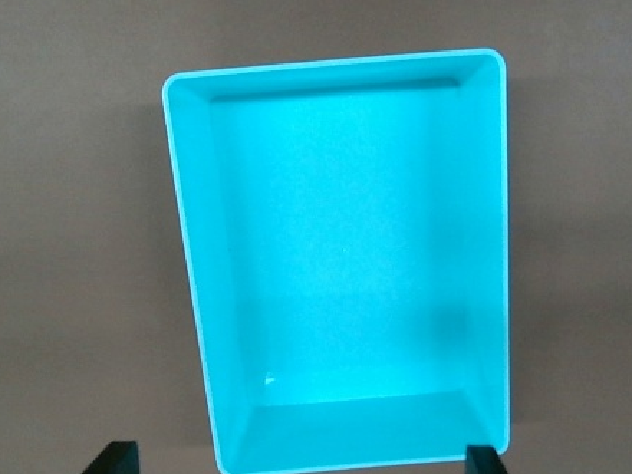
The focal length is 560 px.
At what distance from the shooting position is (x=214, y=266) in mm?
417

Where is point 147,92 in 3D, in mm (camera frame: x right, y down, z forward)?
(-128, -110, 433)

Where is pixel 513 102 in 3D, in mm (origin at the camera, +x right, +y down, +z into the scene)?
(153, -104, 426)

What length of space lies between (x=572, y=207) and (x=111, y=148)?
0.369 meters

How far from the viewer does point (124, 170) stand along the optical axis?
44.5 centimetres

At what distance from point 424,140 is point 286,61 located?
12.1cm

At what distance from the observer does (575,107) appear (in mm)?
424

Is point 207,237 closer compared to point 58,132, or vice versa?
point 207,237

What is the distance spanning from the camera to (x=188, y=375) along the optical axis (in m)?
0.477

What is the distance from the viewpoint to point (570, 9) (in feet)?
1.348

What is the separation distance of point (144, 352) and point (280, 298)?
0.126 meters

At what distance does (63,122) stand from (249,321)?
0.694 ft

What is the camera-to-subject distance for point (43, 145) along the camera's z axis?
1.452 feet

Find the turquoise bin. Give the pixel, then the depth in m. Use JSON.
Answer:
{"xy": [200, 296], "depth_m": 0.381}

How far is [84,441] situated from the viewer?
1.608 feet

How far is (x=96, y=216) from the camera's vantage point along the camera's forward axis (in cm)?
45.2

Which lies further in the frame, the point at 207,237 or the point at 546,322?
the point at 546,322

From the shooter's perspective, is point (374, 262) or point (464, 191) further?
point (374, 262)
